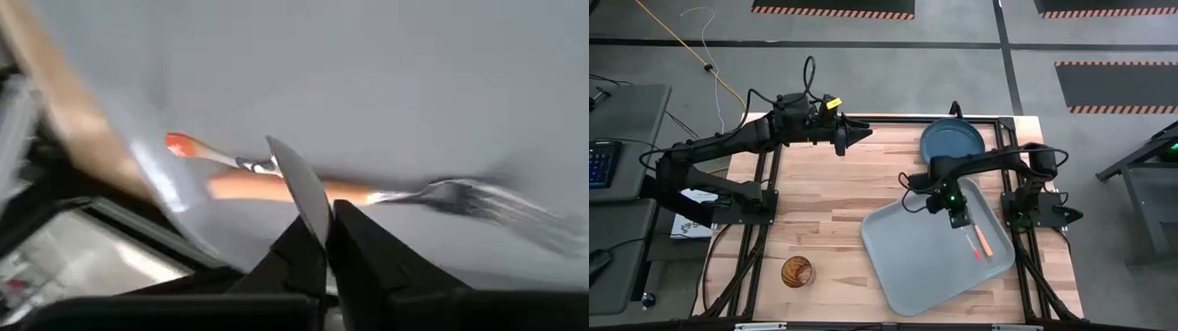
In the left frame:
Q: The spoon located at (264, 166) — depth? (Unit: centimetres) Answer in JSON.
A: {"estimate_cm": 23.3}
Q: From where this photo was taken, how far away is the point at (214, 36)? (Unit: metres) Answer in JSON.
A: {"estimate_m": 0.187}
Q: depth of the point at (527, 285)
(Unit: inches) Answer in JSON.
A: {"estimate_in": 7.7}
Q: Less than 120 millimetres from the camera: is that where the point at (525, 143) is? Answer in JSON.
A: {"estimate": false}
